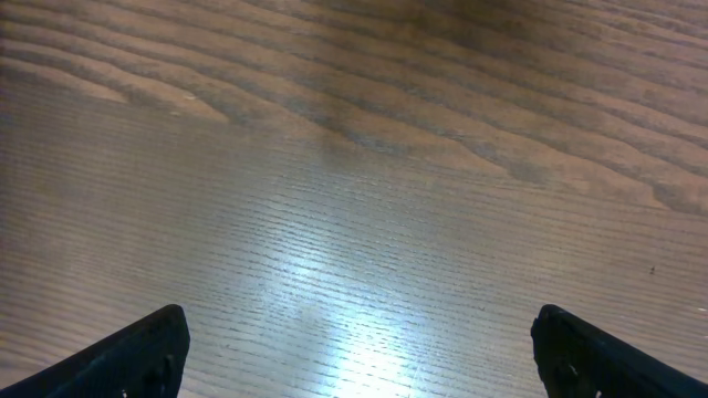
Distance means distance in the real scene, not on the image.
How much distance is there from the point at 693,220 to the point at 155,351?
265mm

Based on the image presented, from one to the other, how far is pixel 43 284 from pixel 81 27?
16.1cm

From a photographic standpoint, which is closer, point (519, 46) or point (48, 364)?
point (519, 46)

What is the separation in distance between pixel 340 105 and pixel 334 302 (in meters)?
0.117

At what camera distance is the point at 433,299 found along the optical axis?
216 millimetres

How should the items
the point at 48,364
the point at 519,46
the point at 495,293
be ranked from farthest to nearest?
the point at 48,364 > the point at 495,293 > the point at 519,46

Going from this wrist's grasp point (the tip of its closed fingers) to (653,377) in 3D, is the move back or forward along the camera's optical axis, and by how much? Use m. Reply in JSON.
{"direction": "back", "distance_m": 0.036}

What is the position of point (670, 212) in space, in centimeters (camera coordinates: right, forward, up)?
(17.7, 20.0, -0.7)

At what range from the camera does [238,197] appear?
0.212 m

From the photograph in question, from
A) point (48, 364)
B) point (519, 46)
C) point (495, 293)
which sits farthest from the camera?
point (48, 364)

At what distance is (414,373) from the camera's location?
225 millimetres

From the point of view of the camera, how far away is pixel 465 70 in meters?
0.194

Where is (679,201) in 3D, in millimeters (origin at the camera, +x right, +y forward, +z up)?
(181, 199, -1)

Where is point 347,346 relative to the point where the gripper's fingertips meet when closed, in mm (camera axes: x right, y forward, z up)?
(-5, 129, -58)

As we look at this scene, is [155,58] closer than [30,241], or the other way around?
[155,58]

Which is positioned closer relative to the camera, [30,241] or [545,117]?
[545,117]

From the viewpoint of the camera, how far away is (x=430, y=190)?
205 mm

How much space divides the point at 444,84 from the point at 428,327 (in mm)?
143

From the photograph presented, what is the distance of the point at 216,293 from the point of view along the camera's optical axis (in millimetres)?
223

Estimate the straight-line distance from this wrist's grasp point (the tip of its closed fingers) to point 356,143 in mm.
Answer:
126

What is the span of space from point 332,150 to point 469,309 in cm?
12.5

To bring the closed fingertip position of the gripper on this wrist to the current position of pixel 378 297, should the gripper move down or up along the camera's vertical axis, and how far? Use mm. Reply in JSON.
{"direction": "down", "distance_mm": 25}

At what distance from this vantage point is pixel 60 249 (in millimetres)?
223

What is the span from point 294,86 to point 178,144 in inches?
3.00

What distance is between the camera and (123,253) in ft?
0.726

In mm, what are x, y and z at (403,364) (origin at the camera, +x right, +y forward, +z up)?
(29, 224, -103)

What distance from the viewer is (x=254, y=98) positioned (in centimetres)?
20.2
